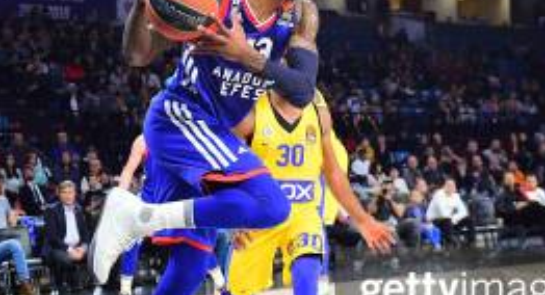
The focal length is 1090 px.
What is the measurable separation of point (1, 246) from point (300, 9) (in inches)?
262

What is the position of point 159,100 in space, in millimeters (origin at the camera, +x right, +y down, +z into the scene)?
(-445, -183, 4277)

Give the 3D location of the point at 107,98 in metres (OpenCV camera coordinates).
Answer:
(-2.58, -0.76, 16.99)

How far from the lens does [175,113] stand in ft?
13.7

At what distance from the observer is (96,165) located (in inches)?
492

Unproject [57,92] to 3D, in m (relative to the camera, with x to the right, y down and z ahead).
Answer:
(-3.43, -0.88, 17.32)

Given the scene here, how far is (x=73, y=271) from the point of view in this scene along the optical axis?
434 inches

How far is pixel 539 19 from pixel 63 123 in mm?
23041

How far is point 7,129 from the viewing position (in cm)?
1536

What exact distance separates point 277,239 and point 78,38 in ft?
48.9

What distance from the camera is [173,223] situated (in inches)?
160

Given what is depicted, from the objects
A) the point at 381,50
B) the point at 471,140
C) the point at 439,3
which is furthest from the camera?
the point at 439,3

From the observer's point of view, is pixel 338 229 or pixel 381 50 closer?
pixel 338 229

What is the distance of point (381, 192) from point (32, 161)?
169 inches

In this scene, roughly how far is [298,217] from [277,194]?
1072mm

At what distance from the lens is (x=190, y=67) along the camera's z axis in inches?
165

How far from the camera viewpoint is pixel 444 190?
14622mm

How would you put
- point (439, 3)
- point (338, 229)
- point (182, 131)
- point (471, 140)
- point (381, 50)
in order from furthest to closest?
point (439, 3), point (381, 50), point (471, 140), point (338, 229), point (182, 131)

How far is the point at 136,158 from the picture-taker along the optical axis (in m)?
8.74

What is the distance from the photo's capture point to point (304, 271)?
5.00 metres

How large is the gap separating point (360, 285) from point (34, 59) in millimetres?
10398

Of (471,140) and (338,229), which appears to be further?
(471,140)
